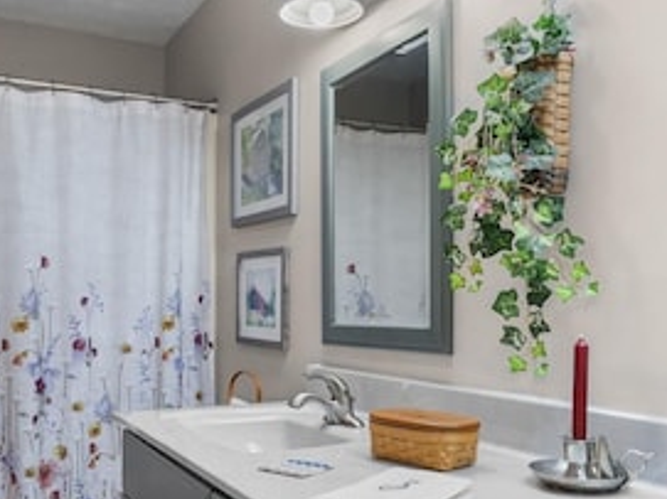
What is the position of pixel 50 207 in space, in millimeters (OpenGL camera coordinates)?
(-993, 142, -2531)

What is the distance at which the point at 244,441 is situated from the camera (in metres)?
1.80

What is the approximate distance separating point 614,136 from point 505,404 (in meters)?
0.52

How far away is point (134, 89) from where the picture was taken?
3.44 m

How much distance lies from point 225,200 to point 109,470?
42.7 inches

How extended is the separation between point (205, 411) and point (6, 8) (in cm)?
206

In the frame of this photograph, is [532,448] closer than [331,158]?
Yes

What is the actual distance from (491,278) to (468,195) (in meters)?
0.20

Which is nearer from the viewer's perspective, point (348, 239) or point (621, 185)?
point (621, 185)

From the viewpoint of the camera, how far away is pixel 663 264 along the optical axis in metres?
1.19

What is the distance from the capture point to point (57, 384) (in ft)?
8.11

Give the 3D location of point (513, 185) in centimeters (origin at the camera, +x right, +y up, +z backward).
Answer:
(31, 11, -134)

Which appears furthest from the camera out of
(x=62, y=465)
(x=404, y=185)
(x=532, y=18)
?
(x=62, y=465)

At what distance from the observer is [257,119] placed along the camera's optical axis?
8.25 ft

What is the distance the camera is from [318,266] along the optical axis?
214cm

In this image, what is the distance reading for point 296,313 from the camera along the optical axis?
2247 mm

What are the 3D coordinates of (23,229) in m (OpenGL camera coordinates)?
(-1.07, 0.06, -2.47)

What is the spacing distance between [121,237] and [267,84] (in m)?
0.75

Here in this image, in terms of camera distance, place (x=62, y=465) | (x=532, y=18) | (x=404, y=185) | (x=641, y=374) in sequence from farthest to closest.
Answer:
(x=62, y=465) > (x=404, y=185) > (x=532, y=18) > (x=641, y=374)

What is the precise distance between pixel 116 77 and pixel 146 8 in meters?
0.43

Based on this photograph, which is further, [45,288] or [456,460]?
[45,288]

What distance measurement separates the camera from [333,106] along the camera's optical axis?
206 centimetres

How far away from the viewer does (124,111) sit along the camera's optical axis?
2694mm
